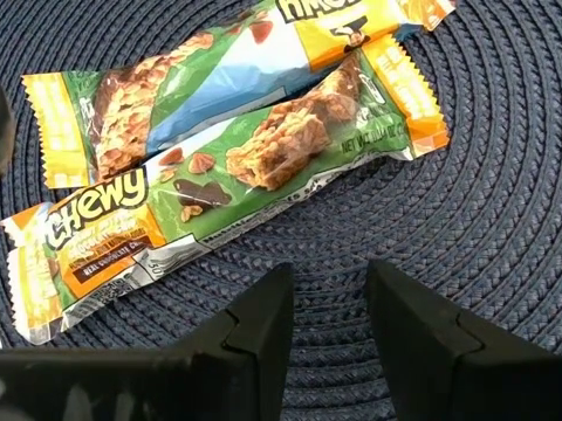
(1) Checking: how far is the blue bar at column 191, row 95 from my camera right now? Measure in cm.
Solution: 11.6 centimeters
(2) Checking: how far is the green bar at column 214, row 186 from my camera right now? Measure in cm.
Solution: 10.7 centimeters
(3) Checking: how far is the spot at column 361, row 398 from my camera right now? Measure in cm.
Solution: 10.1 centimeters
